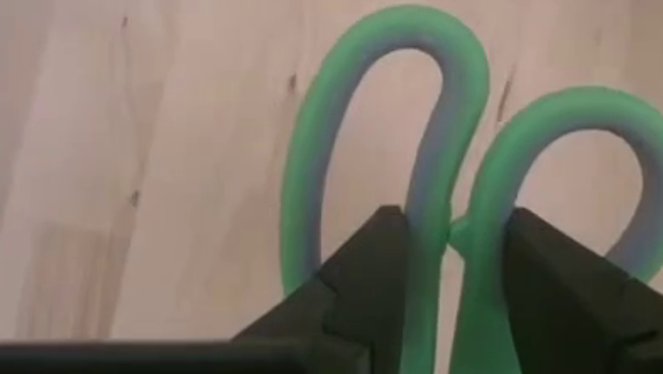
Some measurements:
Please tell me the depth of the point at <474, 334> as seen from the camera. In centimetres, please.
10 centimetres.

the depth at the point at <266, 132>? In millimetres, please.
218 millimetres.

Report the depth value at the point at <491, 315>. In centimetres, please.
10 centimetres.

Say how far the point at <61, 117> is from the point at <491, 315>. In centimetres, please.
18 centimetres.

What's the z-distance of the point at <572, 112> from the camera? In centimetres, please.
10 centimetres.

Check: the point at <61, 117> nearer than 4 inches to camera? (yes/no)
No.

